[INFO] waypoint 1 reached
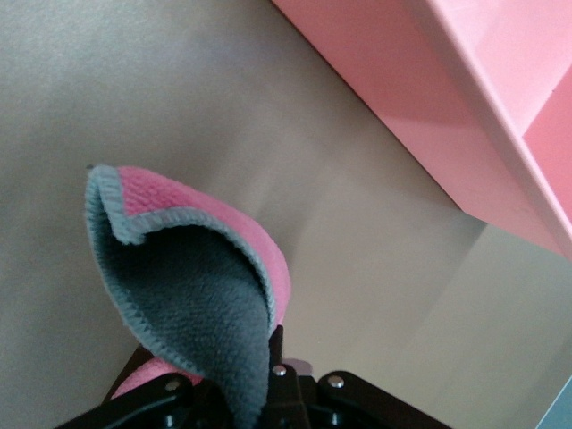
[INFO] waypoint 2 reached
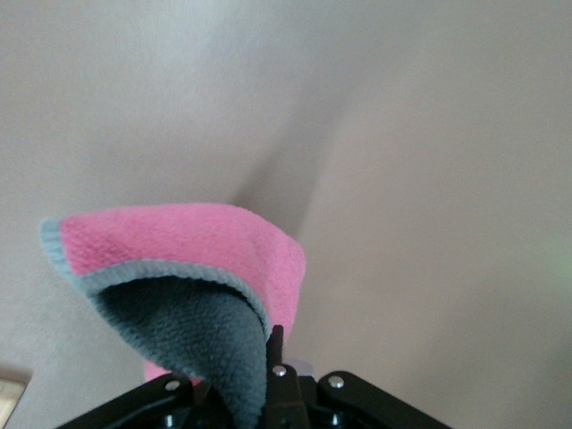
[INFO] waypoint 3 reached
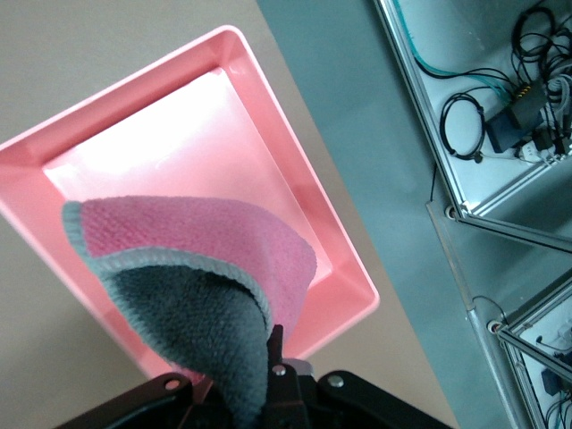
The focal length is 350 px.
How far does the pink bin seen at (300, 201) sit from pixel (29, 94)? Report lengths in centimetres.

around 31.0 centimeters

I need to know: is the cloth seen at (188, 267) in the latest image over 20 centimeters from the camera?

no

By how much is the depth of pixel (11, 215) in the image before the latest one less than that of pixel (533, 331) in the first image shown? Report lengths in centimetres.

20.0 centimeters

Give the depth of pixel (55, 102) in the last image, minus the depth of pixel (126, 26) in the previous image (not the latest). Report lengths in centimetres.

13.0 centimeters

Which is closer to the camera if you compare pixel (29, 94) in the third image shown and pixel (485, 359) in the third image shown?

pixel (29, 94) in the third image shown

